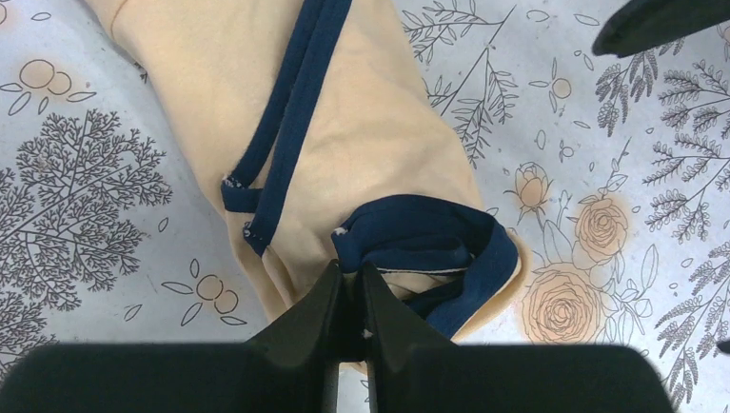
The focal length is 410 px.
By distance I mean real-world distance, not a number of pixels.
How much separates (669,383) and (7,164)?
18.3cm

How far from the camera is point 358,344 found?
0.412ft

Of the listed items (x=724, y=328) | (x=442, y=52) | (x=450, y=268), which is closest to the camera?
(x=450, y=268)

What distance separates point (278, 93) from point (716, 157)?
0.207 m

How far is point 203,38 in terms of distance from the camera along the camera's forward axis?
5.15 inches

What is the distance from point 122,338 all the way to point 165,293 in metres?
0.021

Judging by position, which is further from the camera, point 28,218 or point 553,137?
point 553,137

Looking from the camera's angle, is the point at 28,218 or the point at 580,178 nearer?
the point at 28,218

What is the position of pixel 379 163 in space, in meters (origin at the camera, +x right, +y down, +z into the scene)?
(0.005, -0.015, 0.142)

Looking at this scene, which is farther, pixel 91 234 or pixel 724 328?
pixel 724 328

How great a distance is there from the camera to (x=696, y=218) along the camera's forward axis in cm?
19.3

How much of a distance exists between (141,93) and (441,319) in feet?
0.434

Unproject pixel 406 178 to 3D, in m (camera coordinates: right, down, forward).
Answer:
(0.015, -0.010, 0.146)

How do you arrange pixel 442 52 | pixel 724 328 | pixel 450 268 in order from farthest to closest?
pixel 724 328, pixel 442 52, pixel 450 268

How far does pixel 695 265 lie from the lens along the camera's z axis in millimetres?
191

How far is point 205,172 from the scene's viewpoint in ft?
0.454

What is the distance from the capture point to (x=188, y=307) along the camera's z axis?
147 millimetres

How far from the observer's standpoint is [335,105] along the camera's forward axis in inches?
5.34

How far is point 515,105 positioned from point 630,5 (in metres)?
0.097

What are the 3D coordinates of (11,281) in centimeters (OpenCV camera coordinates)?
(-12.0, 2.5, 13.6)

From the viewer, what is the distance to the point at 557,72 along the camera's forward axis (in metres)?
0.182

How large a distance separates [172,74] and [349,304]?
92 millimetres

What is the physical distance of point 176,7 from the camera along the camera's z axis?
0.127 m
